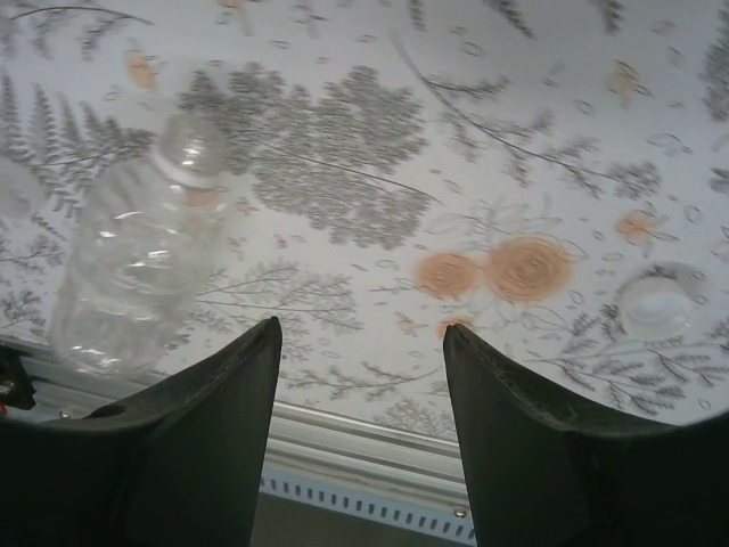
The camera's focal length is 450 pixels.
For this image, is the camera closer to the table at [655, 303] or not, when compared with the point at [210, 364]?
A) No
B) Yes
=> A) No
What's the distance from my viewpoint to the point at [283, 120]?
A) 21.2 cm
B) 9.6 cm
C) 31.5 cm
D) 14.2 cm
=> A) 21.2 cm
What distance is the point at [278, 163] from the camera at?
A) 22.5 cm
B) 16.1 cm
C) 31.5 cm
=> A) 22.5 cm
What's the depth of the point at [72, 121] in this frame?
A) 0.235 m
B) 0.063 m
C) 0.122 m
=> A) 0.235 m
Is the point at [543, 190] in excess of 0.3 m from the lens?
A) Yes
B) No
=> B) No
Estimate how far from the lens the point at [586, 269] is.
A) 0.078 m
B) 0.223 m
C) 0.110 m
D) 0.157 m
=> B) 0.223 m
